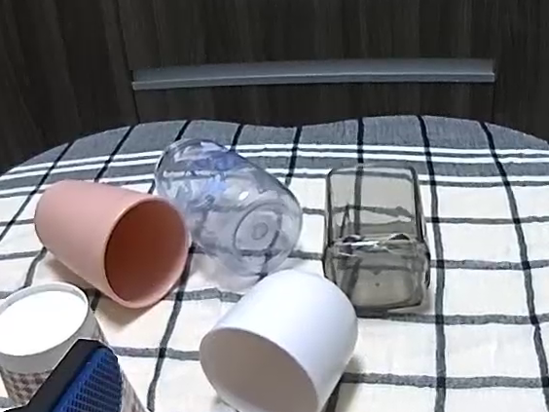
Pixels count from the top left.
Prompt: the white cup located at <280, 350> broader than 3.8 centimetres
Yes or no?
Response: Yes

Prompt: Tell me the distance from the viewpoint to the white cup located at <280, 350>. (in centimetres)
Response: The depth is 25.8 centimetres.

